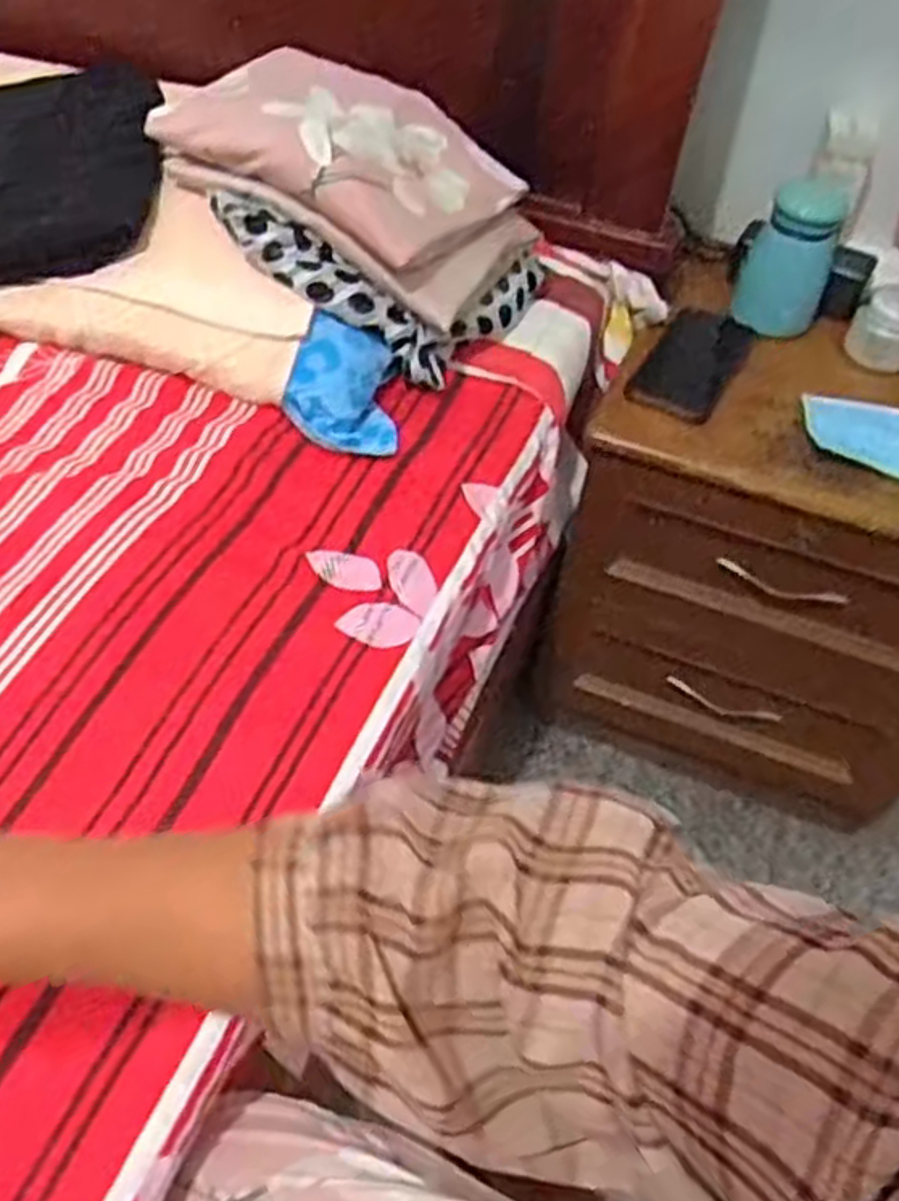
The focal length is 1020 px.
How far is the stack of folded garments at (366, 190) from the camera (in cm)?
84.5
